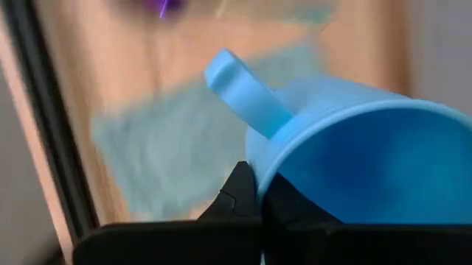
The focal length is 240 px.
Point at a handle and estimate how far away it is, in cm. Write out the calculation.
Location: (236, 87)
Opposite edges: (211, 62), (281, 126)
Size in the image = √((281 − 211)² + (126 − 62)²) = 95 px
Real size ≈ 3.5 cm
Distance from the camera = focal length × real size / size in the image = 240 × 3.5 / 95 = 8.8 cm
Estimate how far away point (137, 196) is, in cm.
24.1
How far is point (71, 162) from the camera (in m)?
0.231
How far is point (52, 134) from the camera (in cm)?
22.3
